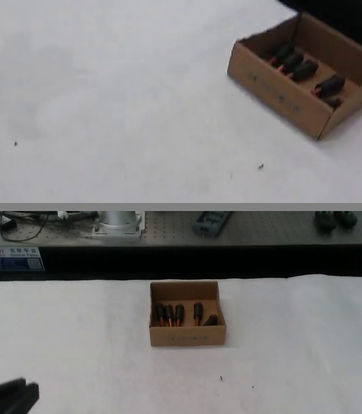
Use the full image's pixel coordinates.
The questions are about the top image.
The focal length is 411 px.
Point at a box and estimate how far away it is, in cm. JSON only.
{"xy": [276, 92], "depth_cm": 48.2}
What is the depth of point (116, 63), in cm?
50.5
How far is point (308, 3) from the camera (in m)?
0.726
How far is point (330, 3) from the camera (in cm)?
69.6
